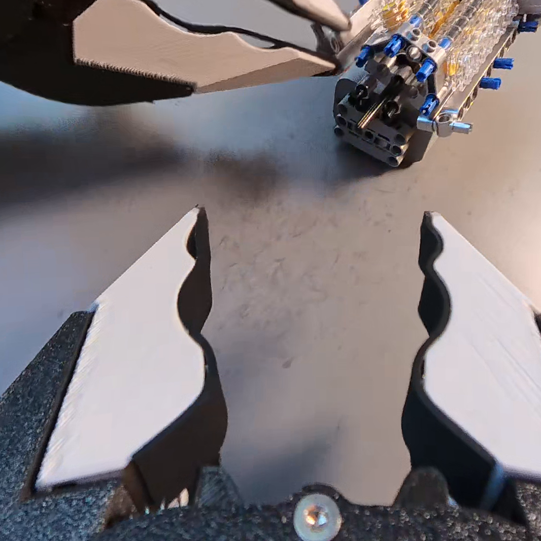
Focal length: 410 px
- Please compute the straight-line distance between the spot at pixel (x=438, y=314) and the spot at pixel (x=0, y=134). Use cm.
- 24.1 cm
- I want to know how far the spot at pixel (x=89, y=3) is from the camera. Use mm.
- 149 mm
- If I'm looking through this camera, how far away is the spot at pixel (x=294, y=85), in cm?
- 23.9 cm
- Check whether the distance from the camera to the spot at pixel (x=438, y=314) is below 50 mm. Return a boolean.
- False
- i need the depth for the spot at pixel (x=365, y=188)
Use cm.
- 20.6 cm
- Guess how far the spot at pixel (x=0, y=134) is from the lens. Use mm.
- 232 mm
